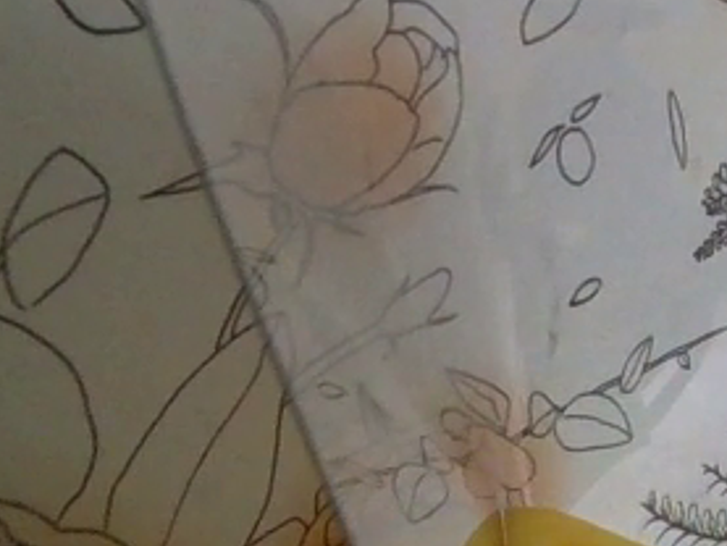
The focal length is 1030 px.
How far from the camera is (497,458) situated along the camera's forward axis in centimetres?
9.6

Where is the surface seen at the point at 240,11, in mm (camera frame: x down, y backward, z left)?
(-18, -71, 8)

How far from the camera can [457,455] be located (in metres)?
0.093

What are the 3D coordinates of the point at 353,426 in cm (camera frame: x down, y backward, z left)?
(1.2, -8.5, 0.1)

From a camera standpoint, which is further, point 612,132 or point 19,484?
point 612,132

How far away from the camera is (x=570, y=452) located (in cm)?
10.1

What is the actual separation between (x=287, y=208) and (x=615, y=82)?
0.036m

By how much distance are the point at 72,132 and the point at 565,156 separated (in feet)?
0.146

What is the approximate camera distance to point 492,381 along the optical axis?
93mm

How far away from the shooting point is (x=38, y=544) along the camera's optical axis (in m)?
0.072

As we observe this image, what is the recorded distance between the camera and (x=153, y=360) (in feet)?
0.241

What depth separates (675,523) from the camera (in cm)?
11.4

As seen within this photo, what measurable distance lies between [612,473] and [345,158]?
49 millimetres

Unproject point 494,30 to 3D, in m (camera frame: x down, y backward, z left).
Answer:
(-0.020, -0.084, -0.011)

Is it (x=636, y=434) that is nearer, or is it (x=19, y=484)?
(x=19, y=484)

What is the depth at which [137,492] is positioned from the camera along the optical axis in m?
0.075

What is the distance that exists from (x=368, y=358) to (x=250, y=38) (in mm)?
28

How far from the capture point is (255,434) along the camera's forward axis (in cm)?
8.0

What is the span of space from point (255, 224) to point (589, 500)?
5.0 centimetres

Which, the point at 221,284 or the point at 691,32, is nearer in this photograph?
the point at 221,284
